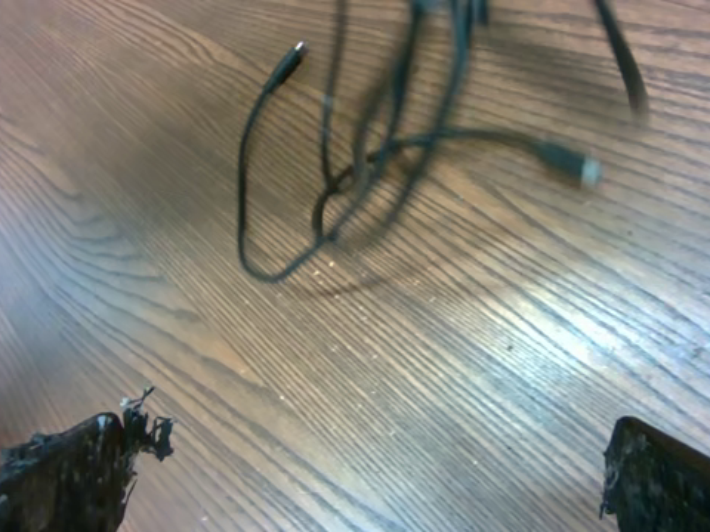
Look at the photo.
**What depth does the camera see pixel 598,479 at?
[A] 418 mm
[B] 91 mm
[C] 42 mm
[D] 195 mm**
D

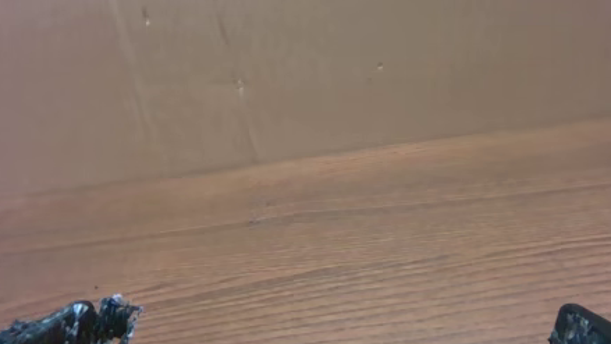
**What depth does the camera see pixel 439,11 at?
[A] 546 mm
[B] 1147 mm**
A

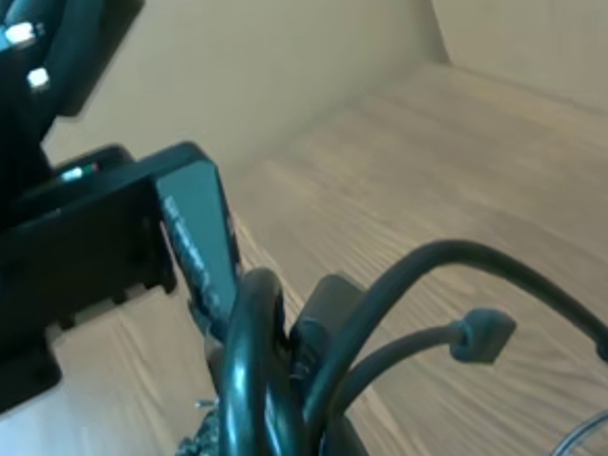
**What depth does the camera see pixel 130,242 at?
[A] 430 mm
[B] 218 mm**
B

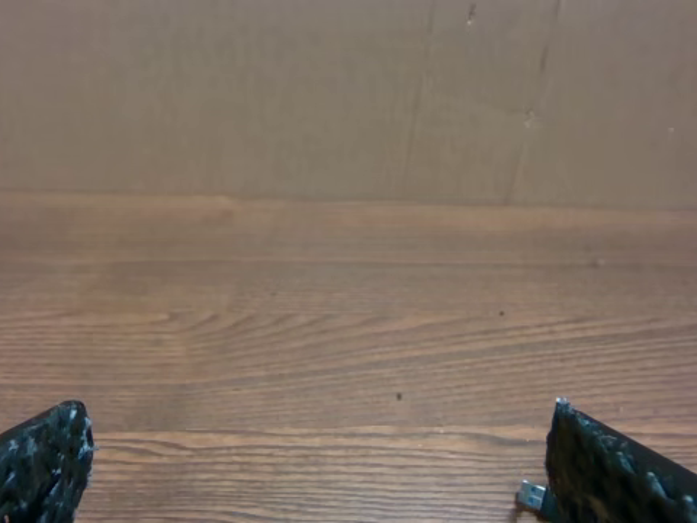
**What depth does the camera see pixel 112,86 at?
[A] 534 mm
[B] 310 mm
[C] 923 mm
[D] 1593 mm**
A

